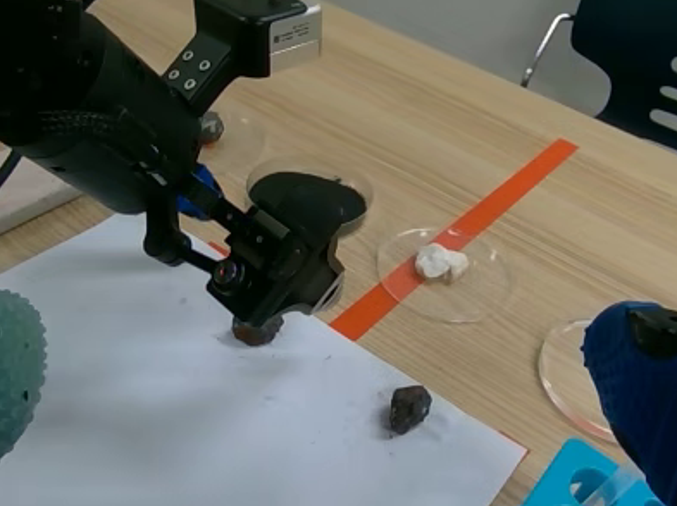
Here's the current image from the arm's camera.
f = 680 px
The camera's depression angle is 40 degrees.
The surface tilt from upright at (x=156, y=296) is 89 degrees.
